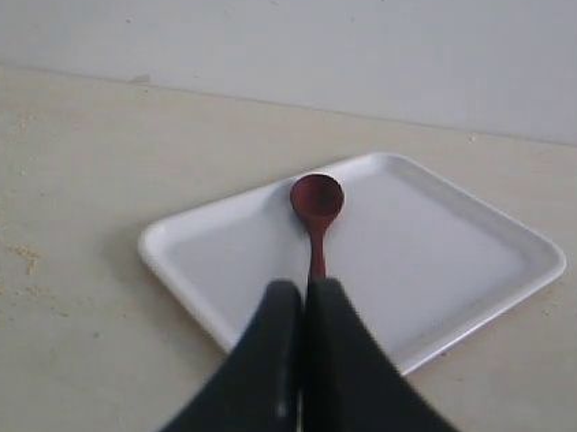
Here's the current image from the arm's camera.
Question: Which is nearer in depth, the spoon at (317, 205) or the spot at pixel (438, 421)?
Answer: the spot at pixel (438, 421)

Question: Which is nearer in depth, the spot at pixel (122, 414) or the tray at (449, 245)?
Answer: the spot at pixel (122, 414)

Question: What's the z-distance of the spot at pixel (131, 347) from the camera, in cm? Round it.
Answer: about 39 centimetres

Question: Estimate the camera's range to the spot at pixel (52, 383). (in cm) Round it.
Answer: about 37 centimetres

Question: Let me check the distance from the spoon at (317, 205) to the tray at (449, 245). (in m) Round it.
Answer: about 0.10 metres

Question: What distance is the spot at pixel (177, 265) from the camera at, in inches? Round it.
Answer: about 18 inches

